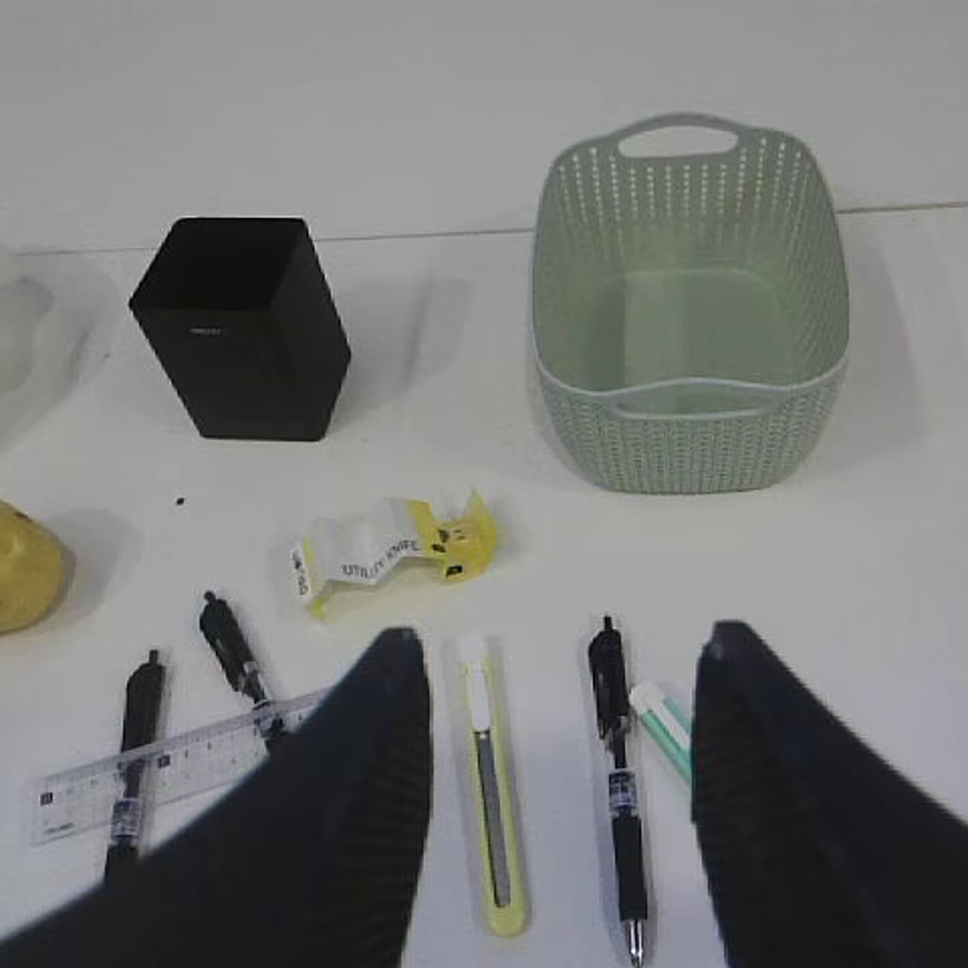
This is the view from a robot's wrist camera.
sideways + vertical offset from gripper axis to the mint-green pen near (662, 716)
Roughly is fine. right: 2 inches, down: 8 inches
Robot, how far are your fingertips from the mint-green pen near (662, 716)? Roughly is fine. 13 inches
